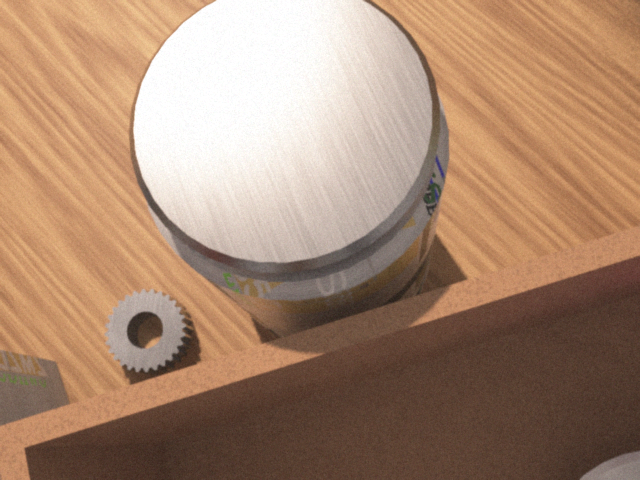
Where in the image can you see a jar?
(294,156)

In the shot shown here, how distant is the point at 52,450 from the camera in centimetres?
20.4

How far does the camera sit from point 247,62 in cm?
18.5

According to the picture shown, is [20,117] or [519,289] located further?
[20,117]

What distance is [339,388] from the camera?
300 mm

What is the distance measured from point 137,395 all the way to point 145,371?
11.3 cm

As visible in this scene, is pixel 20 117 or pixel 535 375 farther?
pixel 20 117

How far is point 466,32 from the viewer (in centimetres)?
33.6

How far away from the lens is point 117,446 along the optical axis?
25.2 centimetres

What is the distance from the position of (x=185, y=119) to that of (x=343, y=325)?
2.51 inches

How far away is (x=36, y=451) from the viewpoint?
7.67 inches

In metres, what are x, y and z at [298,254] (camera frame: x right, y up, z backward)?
(-0.005, -0.003, -0.172)

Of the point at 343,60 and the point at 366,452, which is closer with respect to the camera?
the point at 343,60

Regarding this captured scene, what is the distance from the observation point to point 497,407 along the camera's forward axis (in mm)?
293

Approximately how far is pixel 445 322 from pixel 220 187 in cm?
7.0

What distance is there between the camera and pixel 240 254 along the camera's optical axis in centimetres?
17.3

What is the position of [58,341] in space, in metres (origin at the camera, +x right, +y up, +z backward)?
(-0.111, -0.043, -0.320)

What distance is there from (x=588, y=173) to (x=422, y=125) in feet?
0.54
